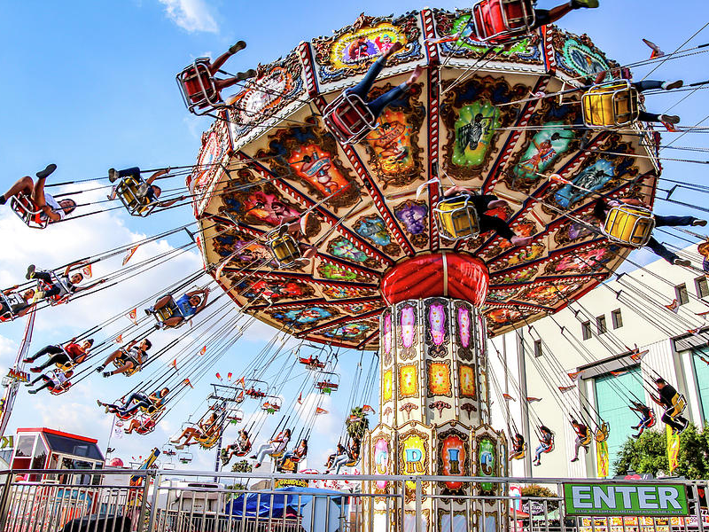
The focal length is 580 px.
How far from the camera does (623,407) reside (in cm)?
2905

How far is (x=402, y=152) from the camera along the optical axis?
9.82 m

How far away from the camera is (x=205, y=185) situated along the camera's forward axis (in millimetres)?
10815

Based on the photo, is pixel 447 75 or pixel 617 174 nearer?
pixel 447 75

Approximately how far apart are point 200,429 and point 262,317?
415 centimetres

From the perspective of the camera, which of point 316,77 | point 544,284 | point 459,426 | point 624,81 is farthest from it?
point 544,284

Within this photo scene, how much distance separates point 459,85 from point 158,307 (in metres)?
6.47

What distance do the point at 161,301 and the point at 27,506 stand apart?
4137 millimetres

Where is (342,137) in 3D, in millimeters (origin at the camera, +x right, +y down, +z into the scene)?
(-163, -1748, 7855)

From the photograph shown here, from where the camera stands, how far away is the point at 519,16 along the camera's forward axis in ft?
22.3

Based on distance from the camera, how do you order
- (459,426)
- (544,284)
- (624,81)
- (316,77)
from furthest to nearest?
(544,284) → (459,426) → (316,77) → (624,81)

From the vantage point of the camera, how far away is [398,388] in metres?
11.0

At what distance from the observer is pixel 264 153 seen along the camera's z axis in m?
9.84

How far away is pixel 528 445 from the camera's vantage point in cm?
3461

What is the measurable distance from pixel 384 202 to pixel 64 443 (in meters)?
14.3

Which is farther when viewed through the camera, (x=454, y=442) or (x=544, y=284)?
(x=544, y=284)

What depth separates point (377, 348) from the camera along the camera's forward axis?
18.2 metres

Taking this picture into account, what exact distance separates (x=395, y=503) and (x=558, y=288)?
7145 millimetres

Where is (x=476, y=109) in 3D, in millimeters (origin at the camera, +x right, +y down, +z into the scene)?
(1913, -2455, 9000)

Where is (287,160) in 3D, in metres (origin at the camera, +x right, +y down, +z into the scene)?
(-1.16, -1.82, 10.01)

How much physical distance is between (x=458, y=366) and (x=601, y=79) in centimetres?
553

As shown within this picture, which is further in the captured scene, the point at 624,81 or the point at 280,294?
the point at 280,294

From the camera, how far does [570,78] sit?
27.9 feet
